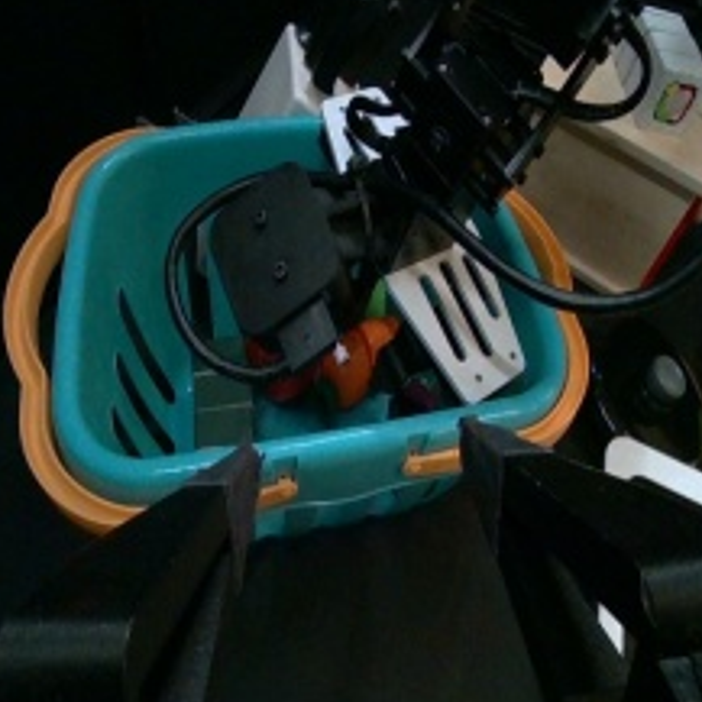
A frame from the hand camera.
**what depth is the point at (234, 674) at
In millimeters, please.**
~279 mm

**What's the camera's distance to the point at (457, 519)? In millimeters, please.**
~336 mm

**Could you estimate how far the point at (72, 8) is from the camera? In millimeters, please.**
~339 mm

**Of the two, the point at (338, 538) and the point at (697, 583), which is closest to the camera?**
the point at (697, 583)

